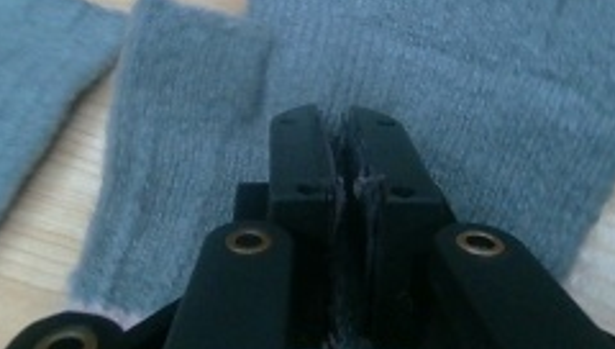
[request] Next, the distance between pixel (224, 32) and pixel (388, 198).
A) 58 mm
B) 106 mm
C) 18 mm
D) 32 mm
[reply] A)
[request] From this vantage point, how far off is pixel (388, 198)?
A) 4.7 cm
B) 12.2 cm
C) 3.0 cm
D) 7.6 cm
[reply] D)
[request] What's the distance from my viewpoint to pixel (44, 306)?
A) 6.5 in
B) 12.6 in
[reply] A)
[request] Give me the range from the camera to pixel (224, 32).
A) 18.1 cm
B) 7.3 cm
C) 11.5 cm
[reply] C)
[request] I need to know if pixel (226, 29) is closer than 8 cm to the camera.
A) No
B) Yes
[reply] A)
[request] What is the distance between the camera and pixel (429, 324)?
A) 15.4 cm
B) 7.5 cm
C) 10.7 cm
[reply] B)
